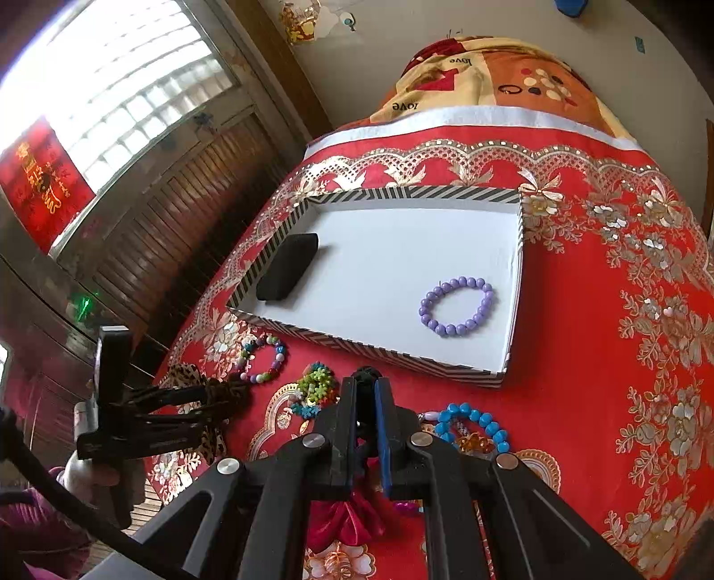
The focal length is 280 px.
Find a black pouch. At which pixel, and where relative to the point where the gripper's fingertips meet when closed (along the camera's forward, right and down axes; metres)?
(288, 267), offset (0.212, -0.092, -0.100)

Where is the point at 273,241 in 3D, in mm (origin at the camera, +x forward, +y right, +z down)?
(388, -128, -112)

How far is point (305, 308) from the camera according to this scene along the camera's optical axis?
0.326m

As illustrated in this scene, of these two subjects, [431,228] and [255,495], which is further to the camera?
[431,228]

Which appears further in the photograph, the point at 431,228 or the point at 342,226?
the point at 342,226

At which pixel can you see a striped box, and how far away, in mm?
(379, 353), 224 mm

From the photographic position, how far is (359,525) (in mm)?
140

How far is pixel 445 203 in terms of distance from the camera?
32.3 cm

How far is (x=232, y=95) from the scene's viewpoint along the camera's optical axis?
0.493m

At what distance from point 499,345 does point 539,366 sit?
0.041 meters

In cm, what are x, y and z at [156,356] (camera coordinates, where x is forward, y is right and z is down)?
(49.0, -45.2, 8.9)

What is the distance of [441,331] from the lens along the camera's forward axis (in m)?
0.236

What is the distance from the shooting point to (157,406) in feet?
0.755

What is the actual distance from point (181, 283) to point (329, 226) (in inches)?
15.28

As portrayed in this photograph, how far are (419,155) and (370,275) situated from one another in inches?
9.54

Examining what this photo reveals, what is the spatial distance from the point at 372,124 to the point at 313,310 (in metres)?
0.416

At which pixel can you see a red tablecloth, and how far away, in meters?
[579, 335], 0.186 meters

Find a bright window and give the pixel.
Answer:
(125,89)

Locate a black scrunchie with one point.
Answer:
(365,374)

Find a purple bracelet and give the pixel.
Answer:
(455, 306)

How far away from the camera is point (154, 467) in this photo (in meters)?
0.284

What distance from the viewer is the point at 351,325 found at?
0.285 metres

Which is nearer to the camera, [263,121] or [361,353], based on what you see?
[361,353]
